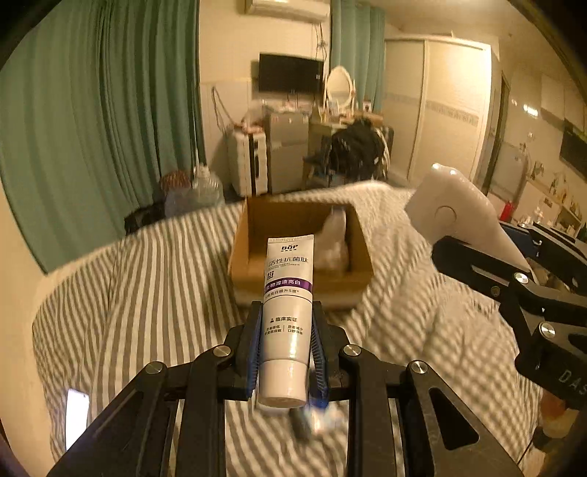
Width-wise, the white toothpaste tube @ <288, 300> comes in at 2.2 cm.
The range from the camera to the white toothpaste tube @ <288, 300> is 10.3 cm.
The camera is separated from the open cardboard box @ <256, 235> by 45.3 cm.
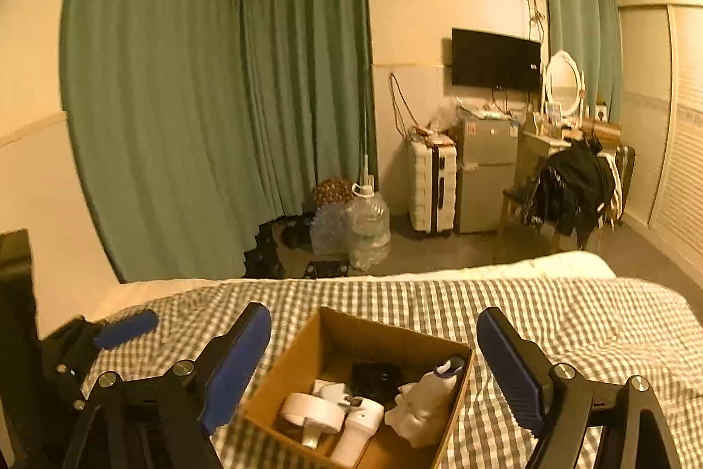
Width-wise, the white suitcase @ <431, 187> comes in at 28.7 cm.
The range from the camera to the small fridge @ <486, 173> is 180.1 cm.
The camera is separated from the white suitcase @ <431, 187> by 180.7 cm.
